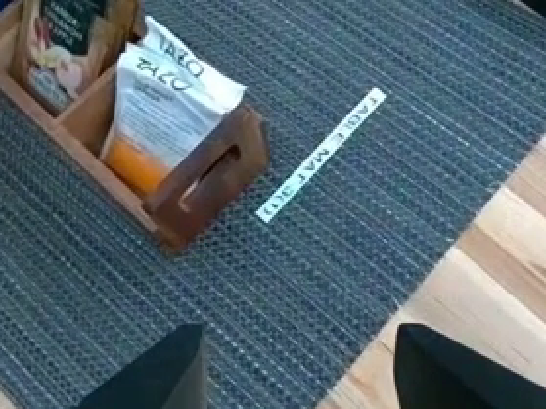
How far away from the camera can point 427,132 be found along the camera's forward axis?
14.17 inches

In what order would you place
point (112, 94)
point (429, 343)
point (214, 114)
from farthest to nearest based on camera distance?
point (112, 94), point (214, 114), point (429, 343)

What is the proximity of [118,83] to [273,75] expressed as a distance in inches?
3.71

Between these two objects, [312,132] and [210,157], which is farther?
[312,132]

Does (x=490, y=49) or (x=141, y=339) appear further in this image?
(x=490, y=49)

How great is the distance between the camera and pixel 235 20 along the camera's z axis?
398 millimetres

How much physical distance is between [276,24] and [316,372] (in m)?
0.210

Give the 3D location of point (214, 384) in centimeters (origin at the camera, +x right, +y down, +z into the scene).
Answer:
(-3.0, 9.2, 32.1)

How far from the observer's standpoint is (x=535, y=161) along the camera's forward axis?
34.8cm

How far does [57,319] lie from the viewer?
13.39 inches

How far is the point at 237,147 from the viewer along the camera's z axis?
0.330m

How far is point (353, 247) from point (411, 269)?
32 mm

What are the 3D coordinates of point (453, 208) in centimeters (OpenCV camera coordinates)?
(9.5, 0.2, 34.3)

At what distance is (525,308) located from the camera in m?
0.322

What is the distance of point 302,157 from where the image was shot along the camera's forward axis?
362mm

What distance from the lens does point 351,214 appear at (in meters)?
0.347

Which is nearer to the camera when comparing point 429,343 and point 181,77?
point 429,343

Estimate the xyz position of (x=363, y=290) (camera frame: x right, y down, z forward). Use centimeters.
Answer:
(4.6, 4.5, 33.2)

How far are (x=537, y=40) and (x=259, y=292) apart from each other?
0.702 feet

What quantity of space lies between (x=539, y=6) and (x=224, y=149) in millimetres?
205

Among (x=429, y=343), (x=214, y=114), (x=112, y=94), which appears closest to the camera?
(x=429, y=343)

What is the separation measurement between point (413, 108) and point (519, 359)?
146mm

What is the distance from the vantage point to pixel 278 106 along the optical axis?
14.73 inches
